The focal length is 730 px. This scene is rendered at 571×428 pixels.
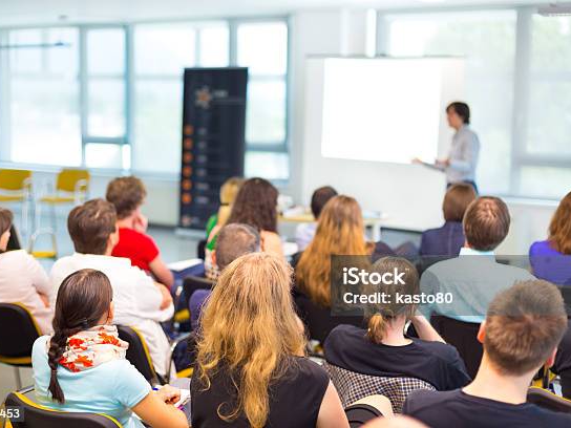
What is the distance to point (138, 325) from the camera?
307 cm

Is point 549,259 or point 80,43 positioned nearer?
point 549,259

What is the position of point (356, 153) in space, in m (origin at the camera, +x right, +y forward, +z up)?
(0.72, 7.44, 0.62)

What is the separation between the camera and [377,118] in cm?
722

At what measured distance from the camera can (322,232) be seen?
11.5ft

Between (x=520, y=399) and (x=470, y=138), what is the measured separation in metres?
4.96

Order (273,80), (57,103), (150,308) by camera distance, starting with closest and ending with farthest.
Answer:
(150,308), (273,80), (57,103)

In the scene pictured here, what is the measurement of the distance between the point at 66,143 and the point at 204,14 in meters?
3.12

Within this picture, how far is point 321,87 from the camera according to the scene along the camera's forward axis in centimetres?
759

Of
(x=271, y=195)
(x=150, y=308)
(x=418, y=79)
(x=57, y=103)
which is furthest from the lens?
(x=57, y=103)

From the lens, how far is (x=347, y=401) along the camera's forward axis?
218 cm

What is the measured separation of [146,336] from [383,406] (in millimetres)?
1390

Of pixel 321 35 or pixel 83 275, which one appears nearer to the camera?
pixel 83 275

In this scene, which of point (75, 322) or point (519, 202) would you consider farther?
point (519, 202)

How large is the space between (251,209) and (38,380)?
6.64 ft

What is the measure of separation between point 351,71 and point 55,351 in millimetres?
5777

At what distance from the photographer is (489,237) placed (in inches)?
117

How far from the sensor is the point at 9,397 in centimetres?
194

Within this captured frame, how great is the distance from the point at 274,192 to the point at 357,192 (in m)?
3.65

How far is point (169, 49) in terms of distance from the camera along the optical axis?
936 cm

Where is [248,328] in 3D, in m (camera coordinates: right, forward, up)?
(-0.09, 1.84, -0.29)

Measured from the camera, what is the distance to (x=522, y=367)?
1.50m

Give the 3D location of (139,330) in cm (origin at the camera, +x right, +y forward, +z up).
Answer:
(-60, 295, -48)
